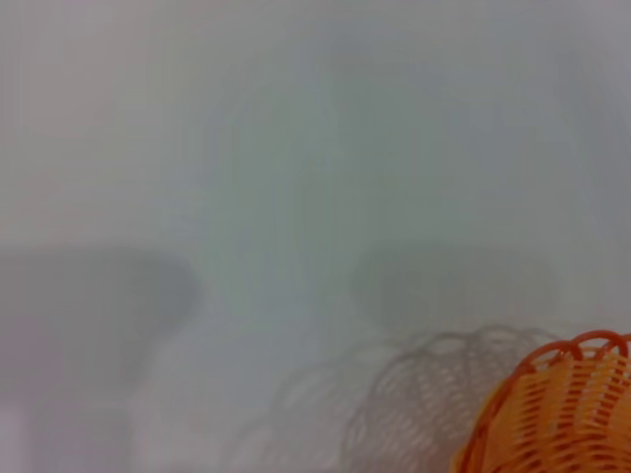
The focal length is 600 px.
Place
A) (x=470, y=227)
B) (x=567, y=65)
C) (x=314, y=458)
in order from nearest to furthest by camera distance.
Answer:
(x=314, y=458) → (x=470, y=227) → (x=567, y=65)

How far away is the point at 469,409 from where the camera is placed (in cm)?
26.5

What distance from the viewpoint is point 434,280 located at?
283 mm

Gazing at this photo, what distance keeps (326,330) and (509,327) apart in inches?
3.89

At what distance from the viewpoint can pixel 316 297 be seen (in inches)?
10.01

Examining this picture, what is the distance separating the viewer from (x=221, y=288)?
238mm

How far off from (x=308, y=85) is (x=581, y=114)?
190 mm

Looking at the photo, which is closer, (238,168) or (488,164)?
(238,168)

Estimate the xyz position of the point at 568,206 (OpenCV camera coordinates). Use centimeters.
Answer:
(14.6, -1.8, 34.2)

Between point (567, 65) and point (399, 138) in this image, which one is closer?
point (399, 138)

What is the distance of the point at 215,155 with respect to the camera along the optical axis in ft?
0.847

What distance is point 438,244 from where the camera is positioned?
0.292m

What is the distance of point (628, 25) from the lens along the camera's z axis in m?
0.442

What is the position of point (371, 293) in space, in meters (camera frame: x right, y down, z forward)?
(0.028, 0.024, 0.266)

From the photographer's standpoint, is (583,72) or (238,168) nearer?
(238,168)

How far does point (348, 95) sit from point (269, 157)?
0.061 meters

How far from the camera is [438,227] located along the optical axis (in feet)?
0.972

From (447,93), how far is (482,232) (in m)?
0.082

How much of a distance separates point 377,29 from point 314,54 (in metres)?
0.048

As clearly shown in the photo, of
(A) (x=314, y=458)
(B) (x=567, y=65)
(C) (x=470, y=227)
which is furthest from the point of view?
(B) (x=567, y=65)

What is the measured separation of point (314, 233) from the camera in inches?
10.44

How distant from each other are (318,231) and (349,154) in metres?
0.046

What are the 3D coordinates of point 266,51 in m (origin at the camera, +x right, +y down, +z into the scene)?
(-0.020, -0.090, 0.290)
